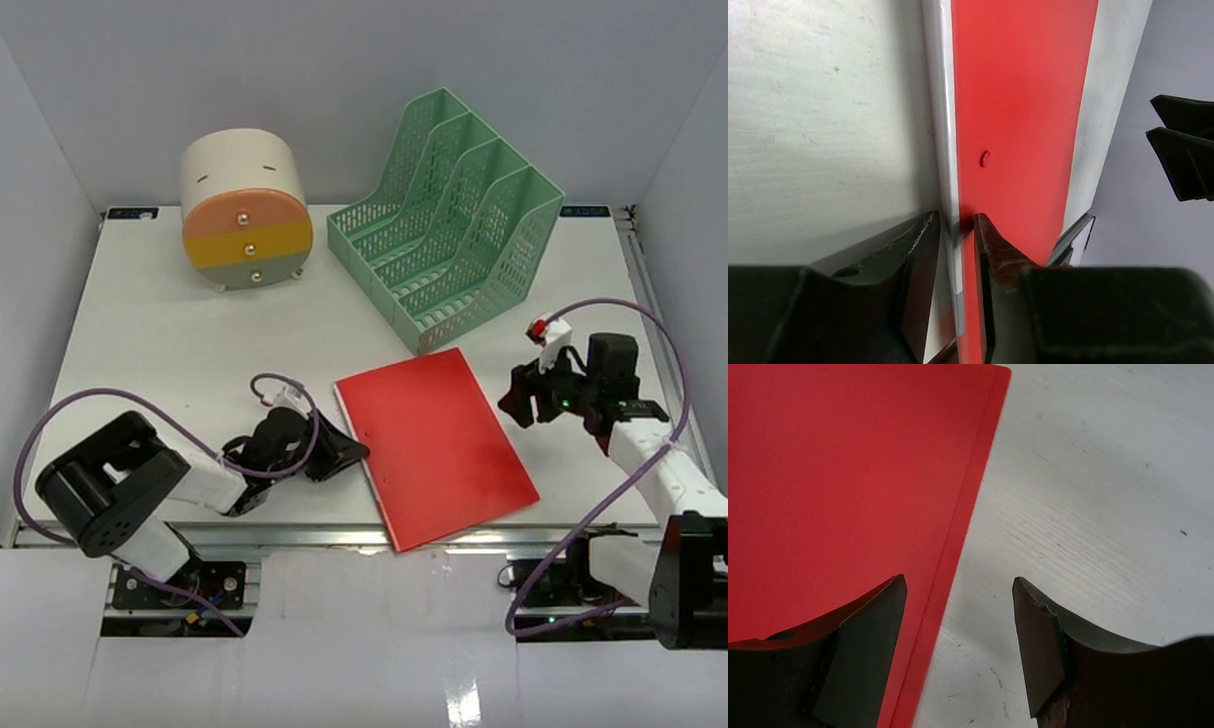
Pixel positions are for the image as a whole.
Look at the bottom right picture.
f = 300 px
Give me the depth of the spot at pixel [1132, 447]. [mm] approx. 207 mm
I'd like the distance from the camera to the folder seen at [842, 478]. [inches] approx. 8.9 in
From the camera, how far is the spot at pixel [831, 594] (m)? approx. 0.223 m
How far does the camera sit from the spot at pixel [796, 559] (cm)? approx. 22.6 cm
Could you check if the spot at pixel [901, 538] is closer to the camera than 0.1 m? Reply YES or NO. NO
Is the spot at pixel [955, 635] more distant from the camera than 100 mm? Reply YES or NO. YES
